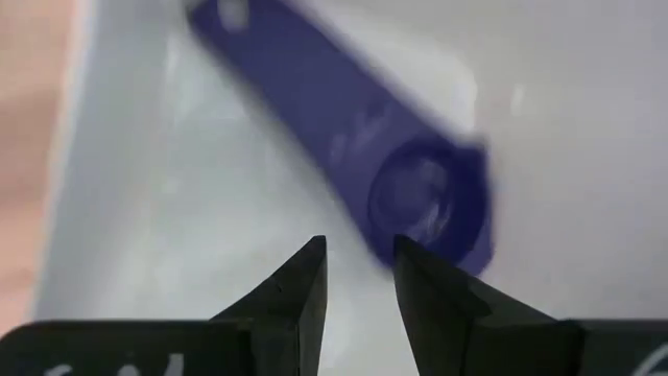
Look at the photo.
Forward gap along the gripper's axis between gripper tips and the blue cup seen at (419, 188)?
0.042 meters or so.
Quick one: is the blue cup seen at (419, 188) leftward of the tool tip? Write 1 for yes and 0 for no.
0
